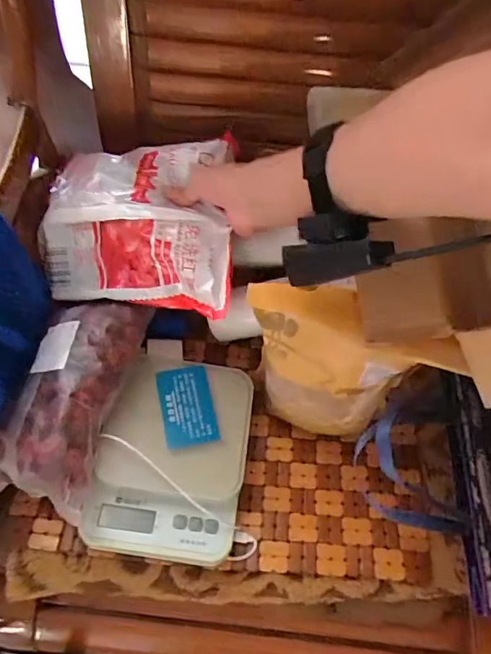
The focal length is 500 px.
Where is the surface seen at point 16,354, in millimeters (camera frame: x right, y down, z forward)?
(-222, 26, 486)

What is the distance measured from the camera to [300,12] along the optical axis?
50.0 cm

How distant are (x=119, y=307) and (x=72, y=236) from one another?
88 millimetres

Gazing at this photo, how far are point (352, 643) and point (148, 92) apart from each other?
2.006 feet

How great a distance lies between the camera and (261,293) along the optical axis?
372 millimetres

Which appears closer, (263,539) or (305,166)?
(305,166)

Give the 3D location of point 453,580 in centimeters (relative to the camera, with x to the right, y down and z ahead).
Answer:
(19.9, 24.2, 47.8)

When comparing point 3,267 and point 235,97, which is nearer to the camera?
point 3,267

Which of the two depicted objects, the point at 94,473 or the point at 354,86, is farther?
the point at 354,86

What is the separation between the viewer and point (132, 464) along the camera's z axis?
0.477 meters

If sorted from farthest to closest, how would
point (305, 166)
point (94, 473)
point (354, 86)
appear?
1. point (354, 86)
2. point (94, 473)
3. point (305, 166)

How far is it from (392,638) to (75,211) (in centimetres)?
53.3

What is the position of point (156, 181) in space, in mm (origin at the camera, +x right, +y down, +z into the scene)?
(-92, -150, 516)

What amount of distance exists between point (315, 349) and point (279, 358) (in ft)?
0.120

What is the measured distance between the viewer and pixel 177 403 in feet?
1.710

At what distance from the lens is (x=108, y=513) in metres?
0.474

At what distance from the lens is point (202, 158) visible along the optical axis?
1.664 feet

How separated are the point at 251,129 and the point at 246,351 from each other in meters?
0.257

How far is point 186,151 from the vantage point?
511 mm

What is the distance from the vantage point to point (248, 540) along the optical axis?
488 mm

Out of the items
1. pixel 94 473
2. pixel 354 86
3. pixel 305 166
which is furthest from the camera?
pixel 354 86

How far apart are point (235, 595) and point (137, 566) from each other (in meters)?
0.096

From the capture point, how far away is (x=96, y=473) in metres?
0.475
